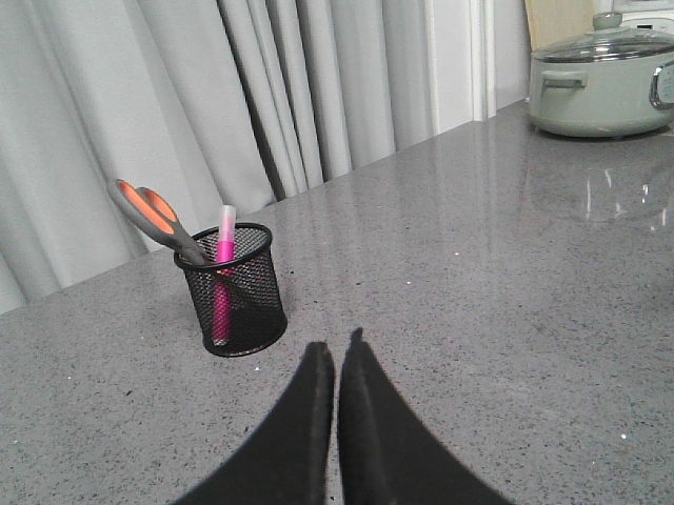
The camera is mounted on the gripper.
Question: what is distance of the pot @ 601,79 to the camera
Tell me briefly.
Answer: It's 81.0 centimeters away.

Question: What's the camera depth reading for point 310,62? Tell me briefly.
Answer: Close to 84.2 centimeters.

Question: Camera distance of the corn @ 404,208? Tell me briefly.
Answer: No corn in view, so I can't say.

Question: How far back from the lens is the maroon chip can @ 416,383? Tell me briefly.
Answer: I can't find the maroon chip can in this picture.

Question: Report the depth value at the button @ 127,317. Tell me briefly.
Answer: I can't see the button here.

